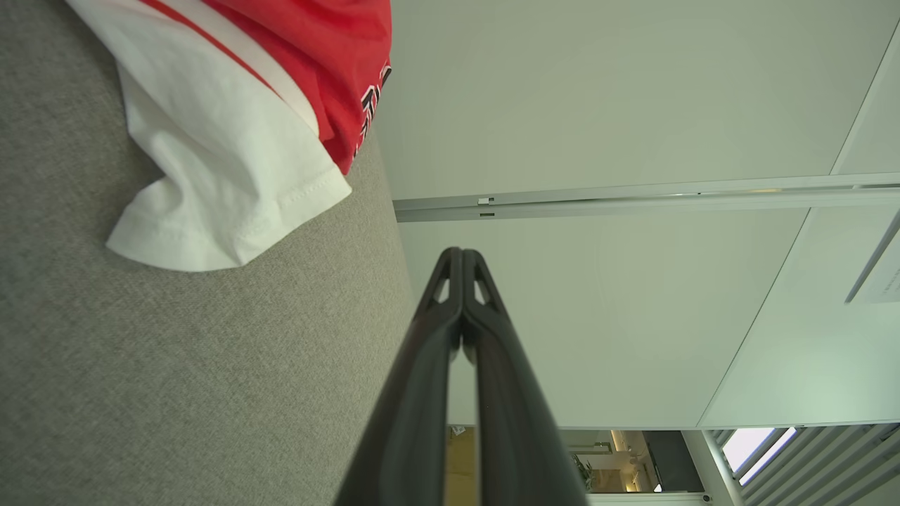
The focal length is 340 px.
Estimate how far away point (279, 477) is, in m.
0.195
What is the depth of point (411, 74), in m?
0.577
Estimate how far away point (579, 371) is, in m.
1.065
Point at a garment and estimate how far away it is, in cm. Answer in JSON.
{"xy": [251, 141], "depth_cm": 12.5}
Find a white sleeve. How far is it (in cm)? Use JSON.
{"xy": [254, 178], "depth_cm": 12.7}
